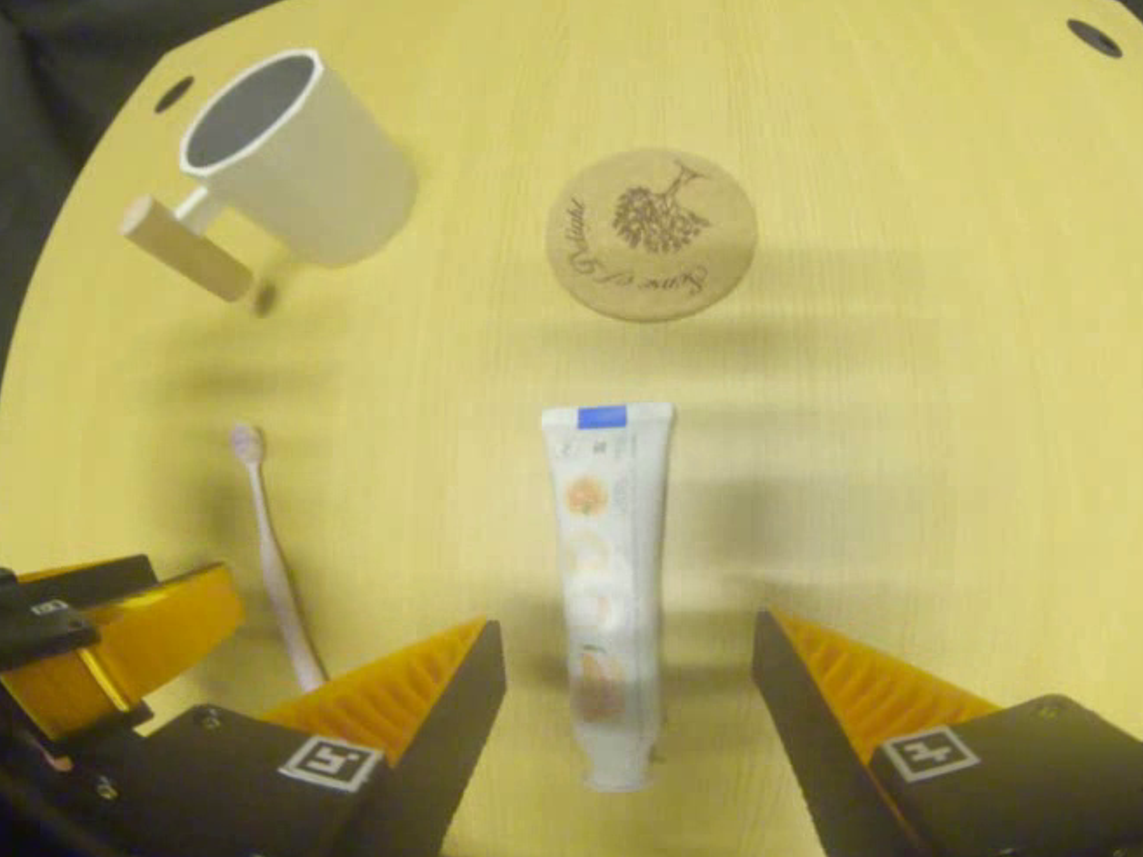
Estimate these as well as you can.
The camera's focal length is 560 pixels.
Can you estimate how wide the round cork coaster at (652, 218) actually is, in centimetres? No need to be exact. I'd estimate 10 centimetres.
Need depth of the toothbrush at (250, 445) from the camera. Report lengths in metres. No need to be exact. 0.24 metres, roughly.
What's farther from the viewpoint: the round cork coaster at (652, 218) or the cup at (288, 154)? The round cork coaster is the farther one.
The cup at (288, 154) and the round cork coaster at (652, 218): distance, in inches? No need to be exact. Straight line: 6 inches.
